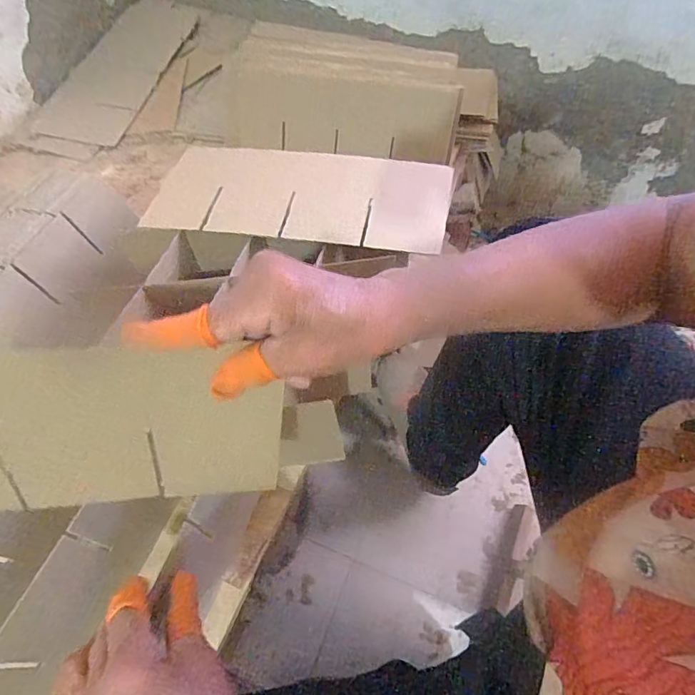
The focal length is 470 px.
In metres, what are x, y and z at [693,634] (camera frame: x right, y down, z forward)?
(0.160, 0.133, 0.219)

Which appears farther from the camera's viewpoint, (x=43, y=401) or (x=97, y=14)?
(x=97, y=14)

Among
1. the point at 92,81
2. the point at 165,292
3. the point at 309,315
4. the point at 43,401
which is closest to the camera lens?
the point at 309,315

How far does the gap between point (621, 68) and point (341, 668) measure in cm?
106.1

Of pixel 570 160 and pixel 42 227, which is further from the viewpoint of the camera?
pixel 570 160

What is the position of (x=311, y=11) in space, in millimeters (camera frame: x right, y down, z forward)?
(-69, -647, 909)

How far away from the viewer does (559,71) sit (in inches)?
33.26

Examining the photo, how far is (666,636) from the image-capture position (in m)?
0.226

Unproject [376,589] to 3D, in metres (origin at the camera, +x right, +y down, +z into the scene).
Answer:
(0.045, 0.378, 0.738)

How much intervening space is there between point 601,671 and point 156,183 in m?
0.792

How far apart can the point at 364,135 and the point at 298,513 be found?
55.7cm

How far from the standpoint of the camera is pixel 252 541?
45.3 centimetres

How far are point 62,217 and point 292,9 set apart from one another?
2.163ft

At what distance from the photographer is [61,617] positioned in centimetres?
37.4

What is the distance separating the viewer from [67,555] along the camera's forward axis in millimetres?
396

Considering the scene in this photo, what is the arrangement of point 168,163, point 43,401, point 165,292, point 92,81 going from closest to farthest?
point 165,292, point 43,401, point 168,163, point 92,81

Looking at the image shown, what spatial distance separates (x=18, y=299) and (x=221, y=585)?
36.3 centimetres

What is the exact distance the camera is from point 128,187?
0.744 meters

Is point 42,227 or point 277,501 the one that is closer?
point 277,501

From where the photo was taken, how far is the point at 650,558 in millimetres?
241

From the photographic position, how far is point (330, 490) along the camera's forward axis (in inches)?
31.03

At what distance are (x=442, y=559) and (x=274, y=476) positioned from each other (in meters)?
0.508

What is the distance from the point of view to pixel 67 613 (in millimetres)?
379
